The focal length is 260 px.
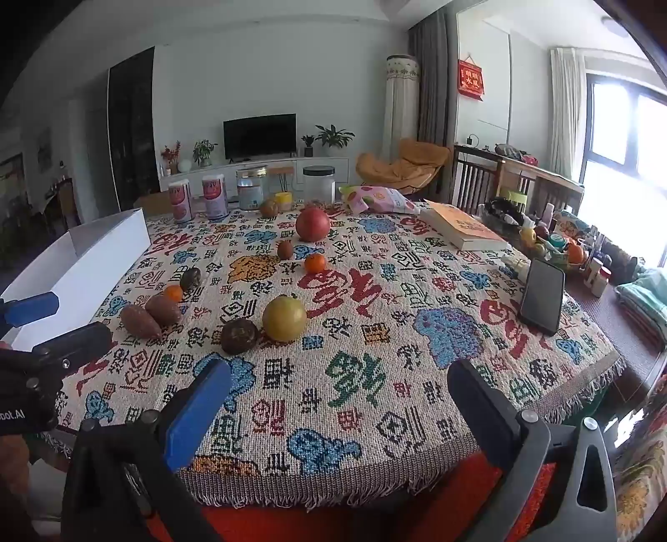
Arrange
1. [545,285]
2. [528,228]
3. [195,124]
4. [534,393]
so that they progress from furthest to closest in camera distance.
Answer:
[195,124], [528,228], [545,285], [534,393]

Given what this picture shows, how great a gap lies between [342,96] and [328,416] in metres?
3.241

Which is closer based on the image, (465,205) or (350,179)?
(465,205)

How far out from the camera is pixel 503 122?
1960 millimetres

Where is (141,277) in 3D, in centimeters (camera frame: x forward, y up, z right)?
(39.6, 1.9, -38.6)

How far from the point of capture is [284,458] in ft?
0.573

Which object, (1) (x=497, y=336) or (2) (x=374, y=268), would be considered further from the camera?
(2) (x=374, y=268)

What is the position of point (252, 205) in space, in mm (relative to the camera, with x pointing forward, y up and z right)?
(631, 215, -227)

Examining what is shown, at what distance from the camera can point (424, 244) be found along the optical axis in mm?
510

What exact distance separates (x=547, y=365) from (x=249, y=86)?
3396 millimetres

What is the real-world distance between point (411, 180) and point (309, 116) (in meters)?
1.620

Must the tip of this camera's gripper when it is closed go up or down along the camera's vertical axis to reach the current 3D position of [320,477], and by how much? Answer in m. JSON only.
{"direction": "down", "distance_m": 0.115}

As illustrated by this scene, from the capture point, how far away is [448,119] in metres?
2.020

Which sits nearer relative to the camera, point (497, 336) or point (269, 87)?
point (497, 336)

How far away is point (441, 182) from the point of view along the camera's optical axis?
2.357m

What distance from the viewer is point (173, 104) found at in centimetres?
207.6

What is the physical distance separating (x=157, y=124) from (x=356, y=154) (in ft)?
8.447

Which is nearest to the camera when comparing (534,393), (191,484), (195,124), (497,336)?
(191,484)

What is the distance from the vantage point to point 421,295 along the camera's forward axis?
0.365 m

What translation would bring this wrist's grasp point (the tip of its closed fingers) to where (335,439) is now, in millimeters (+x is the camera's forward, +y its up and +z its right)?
(63, -94, -3)

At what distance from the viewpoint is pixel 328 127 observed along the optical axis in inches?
103.37

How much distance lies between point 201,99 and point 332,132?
1.711 meters

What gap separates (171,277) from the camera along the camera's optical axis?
0.396 meters

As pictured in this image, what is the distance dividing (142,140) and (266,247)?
3371mm

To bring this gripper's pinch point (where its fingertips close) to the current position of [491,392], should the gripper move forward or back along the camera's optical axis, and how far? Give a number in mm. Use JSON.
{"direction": "back", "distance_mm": 53}

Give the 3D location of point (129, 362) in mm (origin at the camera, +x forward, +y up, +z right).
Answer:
(235, -96, -263)

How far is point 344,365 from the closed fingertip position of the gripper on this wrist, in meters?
0.142
